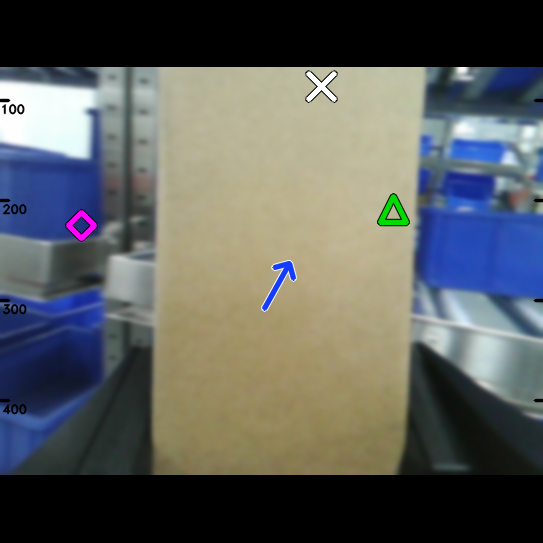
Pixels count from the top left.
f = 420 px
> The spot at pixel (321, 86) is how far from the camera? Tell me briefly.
70 mm from the camera.
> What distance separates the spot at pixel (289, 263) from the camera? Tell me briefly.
I'd estimate 71 mm.
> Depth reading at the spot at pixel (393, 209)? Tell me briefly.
Its depth is about 76 mm.
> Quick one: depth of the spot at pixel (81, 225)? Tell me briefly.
Approximately 799 mm.
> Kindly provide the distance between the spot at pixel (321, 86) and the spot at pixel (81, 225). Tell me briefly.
roughly 816 mm
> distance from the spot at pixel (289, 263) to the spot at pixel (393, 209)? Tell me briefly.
They're about 22 mm apart.
